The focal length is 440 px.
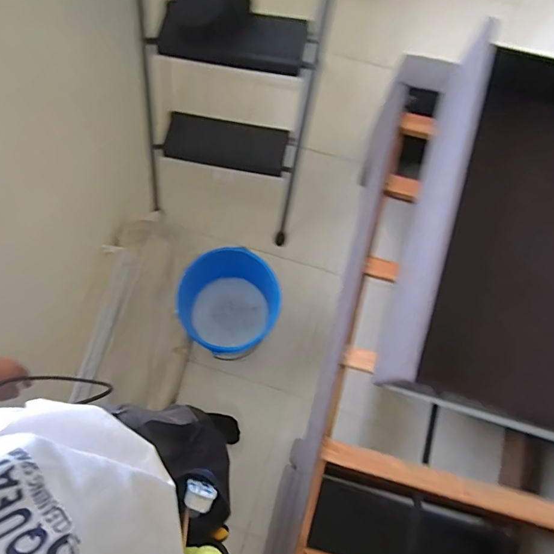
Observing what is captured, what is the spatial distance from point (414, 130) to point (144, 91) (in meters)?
0.693

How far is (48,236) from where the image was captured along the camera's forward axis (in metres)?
1.161

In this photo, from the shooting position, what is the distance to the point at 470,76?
43.40 inches

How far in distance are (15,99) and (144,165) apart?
0.390 m

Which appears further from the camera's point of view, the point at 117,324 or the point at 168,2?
the point at 117,324

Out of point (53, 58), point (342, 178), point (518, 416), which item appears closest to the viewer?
point (53, 58)

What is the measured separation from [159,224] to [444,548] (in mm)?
1115

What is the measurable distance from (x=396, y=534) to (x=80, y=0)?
4.085 ft

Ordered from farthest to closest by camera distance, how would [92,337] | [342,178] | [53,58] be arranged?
[342,178] → [92,337] → [53,58]

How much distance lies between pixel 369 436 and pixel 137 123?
1110mm

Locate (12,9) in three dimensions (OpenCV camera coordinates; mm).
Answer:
(-453, -451, 751)

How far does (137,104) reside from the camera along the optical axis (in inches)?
44.31

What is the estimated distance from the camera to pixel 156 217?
1.331 meters

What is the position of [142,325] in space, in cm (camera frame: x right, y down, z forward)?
(-39.0, 14.4, 121.5)

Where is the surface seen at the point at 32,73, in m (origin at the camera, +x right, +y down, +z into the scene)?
(-0.495, -0.405, 0.879)

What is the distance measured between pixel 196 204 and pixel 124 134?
390 mm

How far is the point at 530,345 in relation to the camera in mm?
1076

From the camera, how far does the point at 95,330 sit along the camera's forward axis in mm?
1150

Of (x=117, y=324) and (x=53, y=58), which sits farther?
(x=117, y=324)

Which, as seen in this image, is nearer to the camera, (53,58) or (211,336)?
(53,58)

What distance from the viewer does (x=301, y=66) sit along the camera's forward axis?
106.4 cm

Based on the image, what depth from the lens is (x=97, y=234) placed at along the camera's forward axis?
49.66 inches

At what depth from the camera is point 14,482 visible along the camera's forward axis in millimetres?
208
